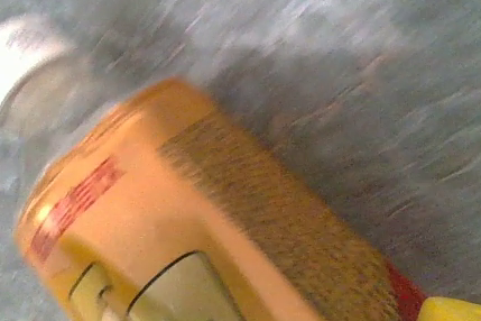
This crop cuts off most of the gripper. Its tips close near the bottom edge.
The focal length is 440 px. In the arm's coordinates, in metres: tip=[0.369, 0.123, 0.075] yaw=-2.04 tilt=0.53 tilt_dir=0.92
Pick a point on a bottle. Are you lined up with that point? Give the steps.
Bottle: pixel (204, 257)
Where the gripper would land: (199, 316)
Gap right in the picture ≈ 0.002 m
Gap up in the picture ≈ 0.017 m
Picture right, in the arm's axes = (cos(yaw), sin(yaw)) = (cos(-2.04), sin(-2.04)) = (-0.452, -0.892)
Picture up, in the arm's axes = (-sin(yaw), cos(yaw)) = (0.892, -0.452)
Move = gap right · picture right + gap up · picture up = 0.002 · (-0.452, -0.892) + 0.017 · (0.892, -0.452) = (0.014, -0.009) m
New position = tip + move = (0.369, 0.123) + (0.014, -0.009) = (0.383, 0.114) m
Length of the move = √(0.014² + (-0.009)²) = 0.017 m
Lined up (within 0.02 m)? 0.017 < 0.02, so yes
